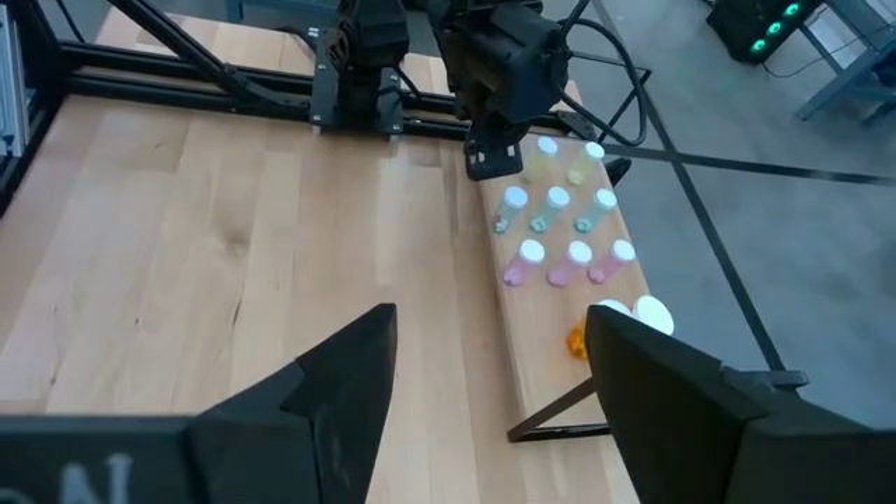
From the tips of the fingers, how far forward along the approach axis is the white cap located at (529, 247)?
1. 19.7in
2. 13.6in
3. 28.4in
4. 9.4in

2.

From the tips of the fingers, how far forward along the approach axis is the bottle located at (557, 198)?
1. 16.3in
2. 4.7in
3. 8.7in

1.

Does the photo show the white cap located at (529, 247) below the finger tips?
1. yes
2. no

2.

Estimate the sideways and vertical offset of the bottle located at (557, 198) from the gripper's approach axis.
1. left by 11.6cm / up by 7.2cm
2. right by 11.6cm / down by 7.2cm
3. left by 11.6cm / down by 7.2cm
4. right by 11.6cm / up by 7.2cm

2.

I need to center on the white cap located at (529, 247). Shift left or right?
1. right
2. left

1.

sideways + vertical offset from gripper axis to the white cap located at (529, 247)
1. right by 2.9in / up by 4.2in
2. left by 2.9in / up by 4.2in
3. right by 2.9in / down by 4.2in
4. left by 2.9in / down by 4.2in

3.

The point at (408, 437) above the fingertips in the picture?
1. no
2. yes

1.

